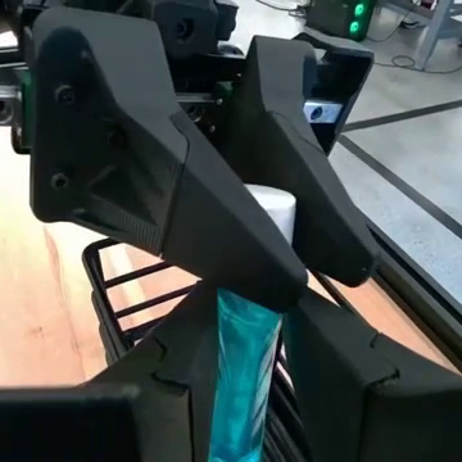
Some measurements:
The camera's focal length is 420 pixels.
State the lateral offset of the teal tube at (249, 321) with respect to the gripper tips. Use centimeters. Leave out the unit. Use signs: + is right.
-0.2
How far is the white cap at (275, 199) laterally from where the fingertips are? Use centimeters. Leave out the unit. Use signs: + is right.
0.4
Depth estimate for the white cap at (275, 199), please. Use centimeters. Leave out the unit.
10.1
